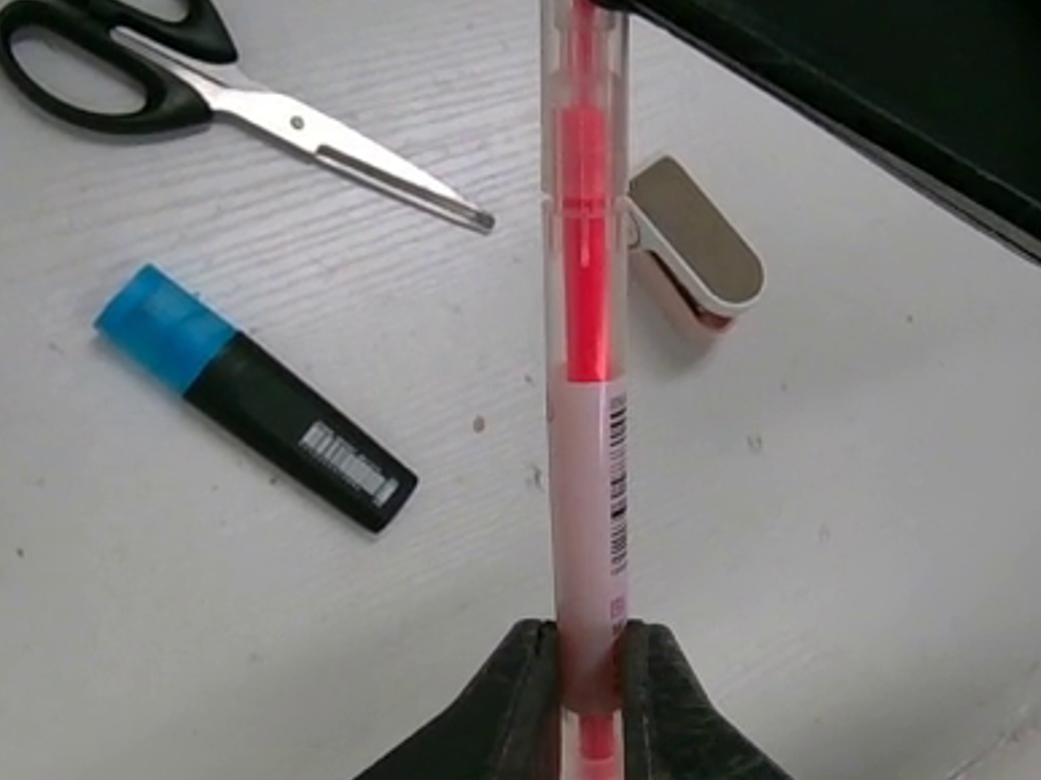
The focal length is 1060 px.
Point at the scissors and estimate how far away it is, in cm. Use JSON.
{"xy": [181, 60], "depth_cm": 32.7}
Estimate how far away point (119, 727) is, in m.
0.314
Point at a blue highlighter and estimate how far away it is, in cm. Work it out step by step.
Pixel: (197, 356)
Opposite edges: (118, 294), (399, 507)
Apparent size = √((399 − 118)² + (507 − 294)²) = 353 px
Real size ≈ 10.3 cm
Distance = focal length × real size ÷ apparent size = 1060 × 10.3 ÷ 353 = 30.9 cm
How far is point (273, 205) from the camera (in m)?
0.340
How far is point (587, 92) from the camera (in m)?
0.114
